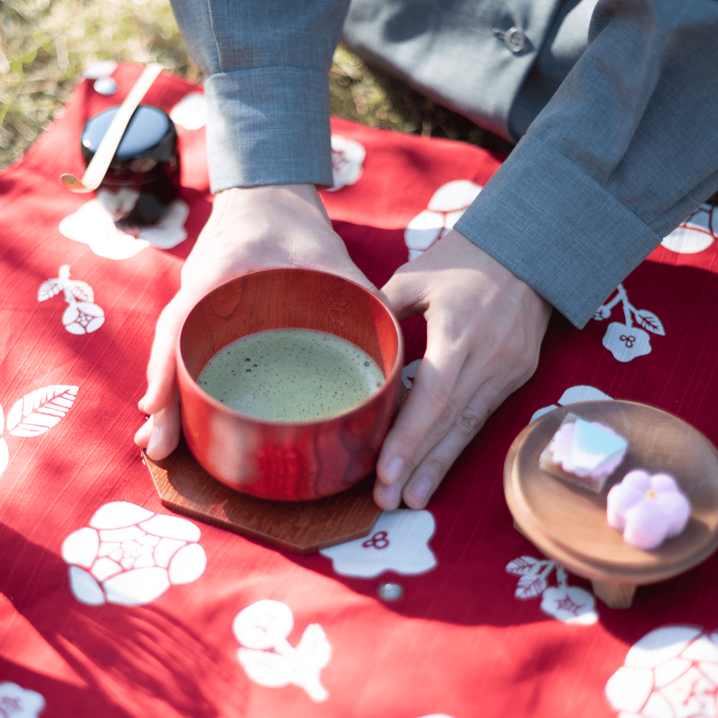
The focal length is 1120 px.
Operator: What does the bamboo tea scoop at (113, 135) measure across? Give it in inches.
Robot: Roughly 0.5 inches.
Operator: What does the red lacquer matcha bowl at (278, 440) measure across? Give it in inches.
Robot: Roughly 4.6 inches.
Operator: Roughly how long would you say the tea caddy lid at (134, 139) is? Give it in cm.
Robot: Roughly 6.4 centimetres.
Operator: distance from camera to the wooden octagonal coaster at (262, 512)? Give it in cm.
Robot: Roughly 59.1 centimetres.
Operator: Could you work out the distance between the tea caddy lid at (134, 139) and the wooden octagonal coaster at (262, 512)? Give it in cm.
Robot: Roughly 29.2 centimetres.
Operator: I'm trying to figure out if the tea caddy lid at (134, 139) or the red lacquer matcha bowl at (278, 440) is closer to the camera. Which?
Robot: The red lacquer matcha bowl.
